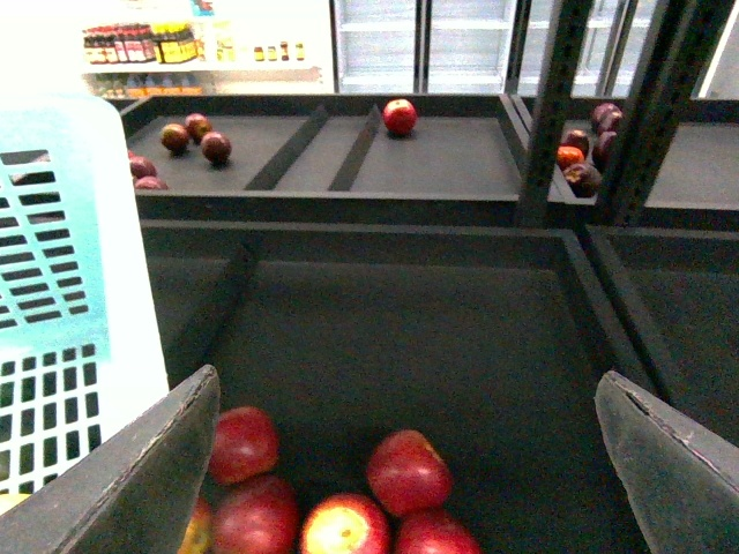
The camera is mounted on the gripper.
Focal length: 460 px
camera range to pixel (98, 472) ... 0.07 metres
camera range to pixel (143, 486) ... 0.07 metres
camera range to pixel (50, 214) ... 0.34 metres
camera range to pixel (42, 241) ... 0.34 metres
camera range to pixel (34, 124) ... 0.27 metres
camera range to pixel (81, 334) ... 0.38 metres
